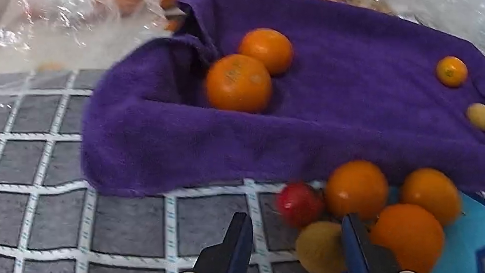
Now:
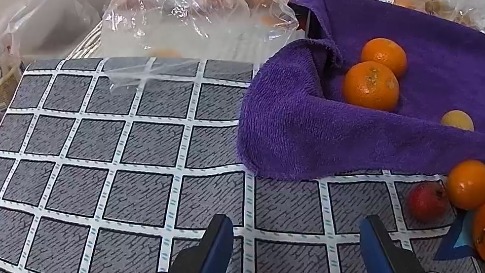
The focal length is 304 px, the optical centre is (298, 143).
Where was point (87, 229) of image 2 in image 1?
out of view
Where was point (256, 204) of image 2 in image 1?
[95, 223]
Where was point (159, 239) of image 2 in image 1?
[13, 260]
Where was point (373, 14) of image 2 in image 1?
[269, 5]
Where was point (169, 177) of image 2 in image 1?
[27, 196]
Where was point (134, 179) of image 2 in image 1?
[0, 199]
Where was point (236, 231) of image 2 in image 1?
[71, 254]
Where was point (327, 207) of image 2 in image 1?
[172, 225]
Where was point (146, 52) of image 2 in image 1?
[30, 66]
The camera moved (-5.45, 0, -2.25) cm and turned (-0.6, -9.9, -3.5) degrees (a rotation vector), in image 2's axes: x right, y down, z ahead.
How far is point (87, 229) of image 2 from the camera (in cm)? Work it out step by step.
Same point in image 1: out of view, so can't triangulate
Depth: about 12.8 cm
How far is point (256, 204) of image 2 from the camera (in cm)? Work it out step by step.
Same point in image 1: (95, 223)
Lens distortion: too large to triangulate
Depth: about 15.6 cm
